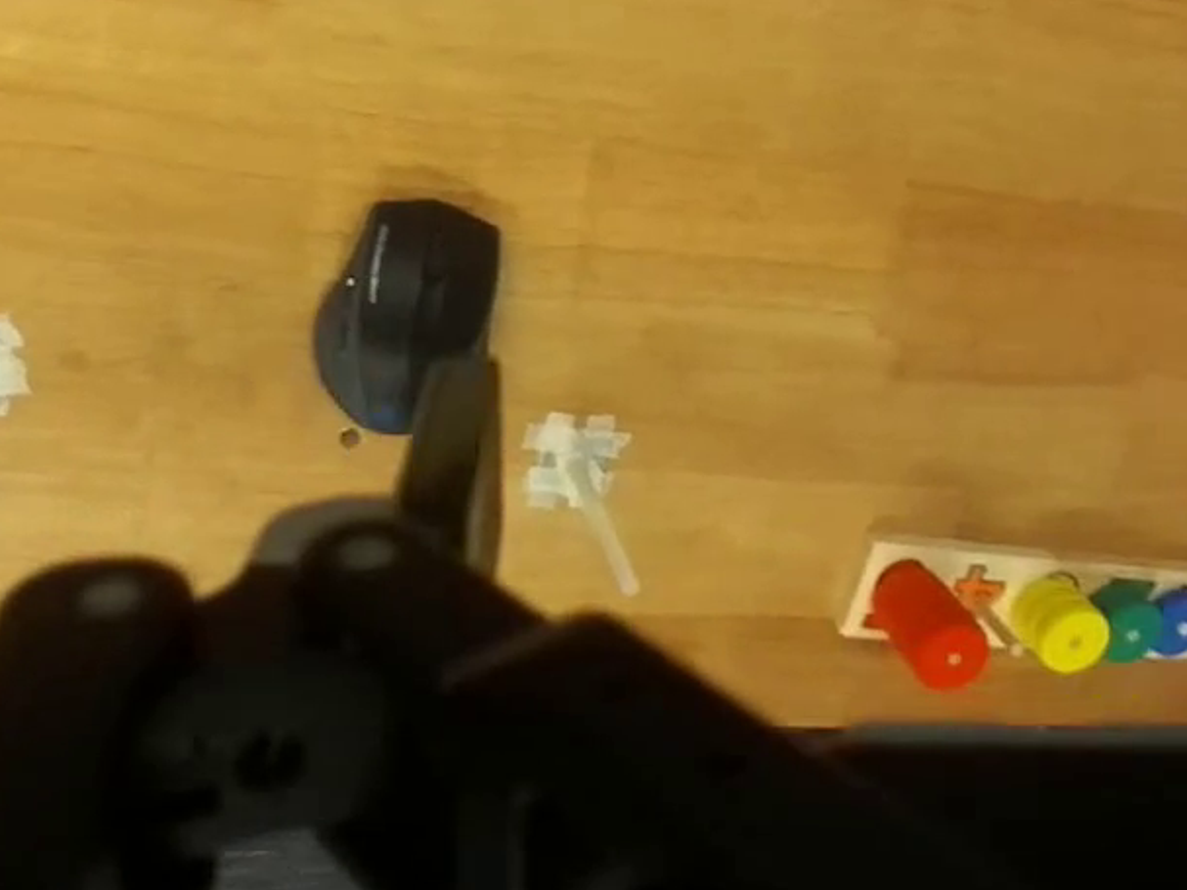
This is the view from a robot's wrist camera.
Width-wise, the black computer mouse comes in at 0.06 meters.
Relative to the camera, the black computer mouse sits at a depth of 0.56 meters.
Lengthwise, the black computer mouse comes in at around 0.10 meters.
